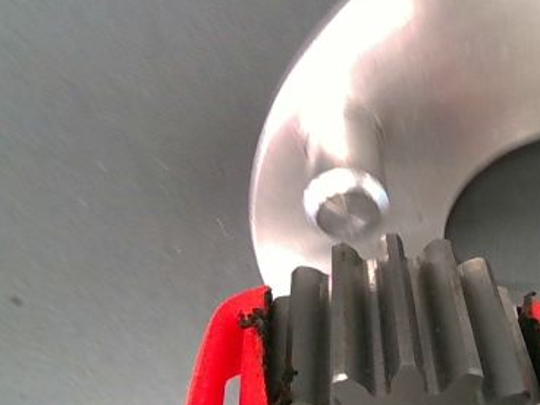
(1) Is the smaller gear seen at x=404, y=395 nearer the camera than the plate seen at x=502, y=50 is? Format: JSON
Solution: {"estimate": true}
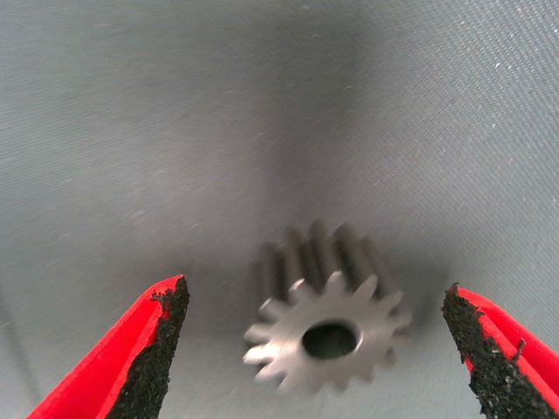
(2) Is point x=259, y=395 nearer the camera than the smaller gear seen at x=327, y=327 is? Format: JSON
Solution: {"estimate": false}
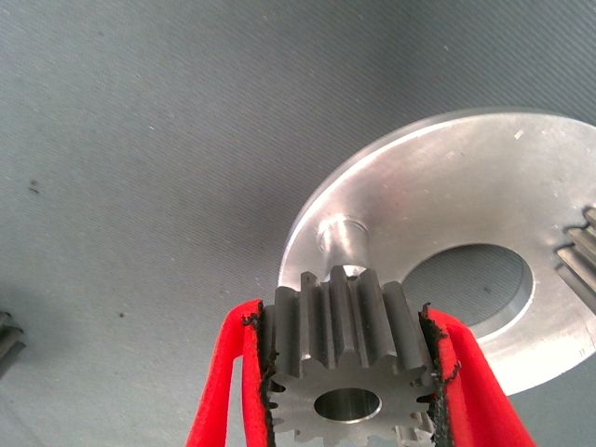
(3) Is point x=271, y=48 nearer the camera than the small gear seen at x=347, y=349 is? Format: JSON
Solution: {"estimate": false}
